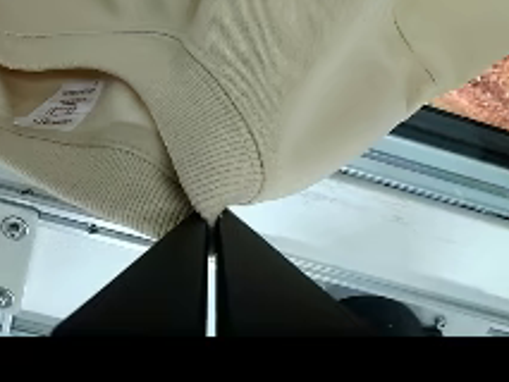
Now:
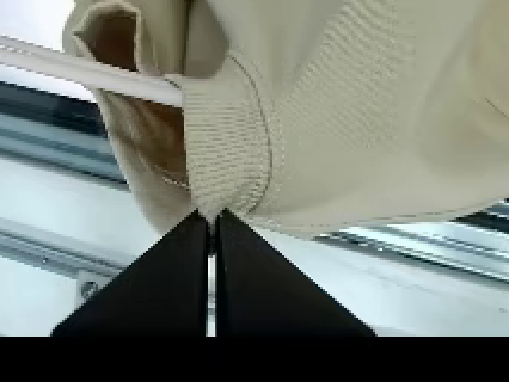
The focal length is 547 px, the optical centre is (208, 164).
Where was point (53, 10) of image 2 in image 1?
out of view
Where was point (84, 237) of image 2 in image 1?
out of view
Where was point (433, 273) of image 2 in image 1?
[339, 183]
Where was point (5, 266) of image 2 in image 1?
out of view
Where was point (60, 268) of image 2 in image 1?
out of view
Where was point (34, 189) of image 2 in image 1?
out of view
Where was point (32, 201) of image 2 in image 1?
out of view
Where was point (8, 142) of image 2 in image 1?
out of view
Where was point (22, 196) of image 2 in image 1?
out of view
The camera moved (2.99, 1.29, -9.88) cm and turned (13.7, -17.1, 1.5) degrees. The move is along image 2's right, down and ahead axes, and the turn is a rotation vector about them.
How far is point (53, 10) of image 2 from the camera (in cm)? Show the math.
Match in image 1: out of view, so can't triangulate
Depth ≈ 49.2 cm
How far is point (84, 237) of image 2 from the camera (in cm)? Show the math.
Match in image 1: out of view, so can't triangulate
Depth ≈ 54.4 cm
